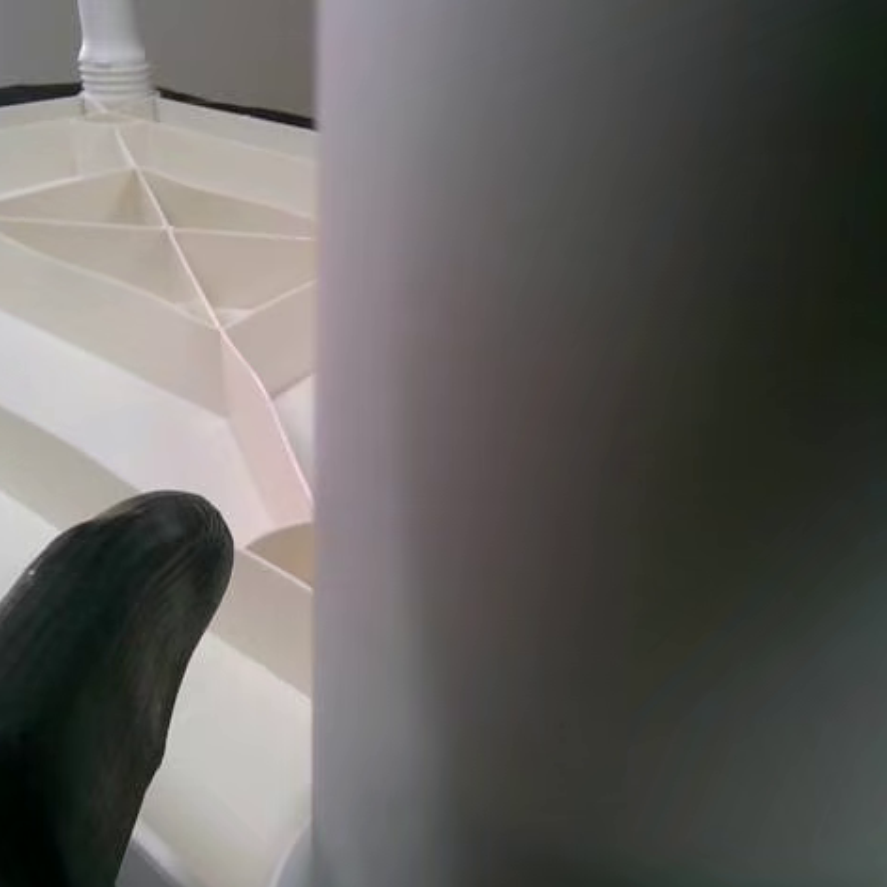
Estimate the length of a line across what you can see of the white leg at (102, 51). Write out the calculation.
Real size ≈ 4.2 cm
Opposite edges: (79, 55), (142, 45)
Size in pixels = √((142 - 79)² + (55 - 45)²) = 64 px
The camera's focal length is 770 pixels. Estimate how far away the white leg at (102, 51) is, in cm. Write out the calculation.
Distance from the camera = focal length · real size / size in pixels = 770 · 4.2 / 64 = 50.5 cm
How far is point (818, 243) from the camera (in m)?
0.065
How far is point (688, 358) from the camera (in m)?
0.073
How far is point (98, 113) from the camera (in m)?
0.506
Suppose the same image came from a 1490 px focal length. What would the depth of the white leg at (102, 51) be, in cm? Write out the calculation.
Distance from the camera = focal length · real size / size in pixels = 1490 · 4.2 / 64 = 97.8 cm
